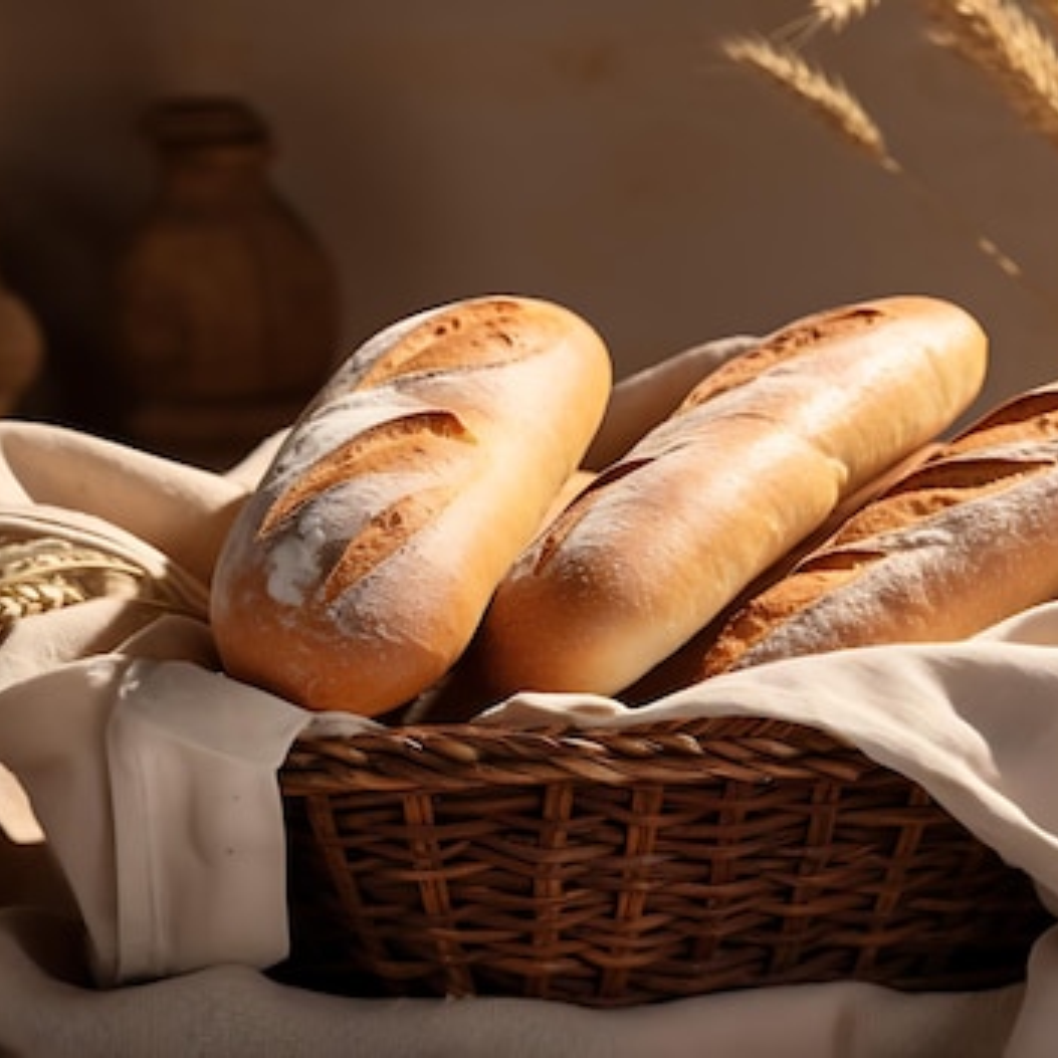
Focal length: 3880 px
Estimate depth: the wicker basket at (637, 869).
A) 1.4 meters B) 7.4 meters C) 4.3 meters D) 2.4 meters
A
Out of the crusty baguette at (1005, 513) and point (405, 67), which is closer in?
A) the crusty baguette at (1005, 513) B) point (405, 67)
A
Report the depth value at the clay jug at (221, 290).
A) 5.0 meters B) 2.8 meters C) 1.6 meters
B
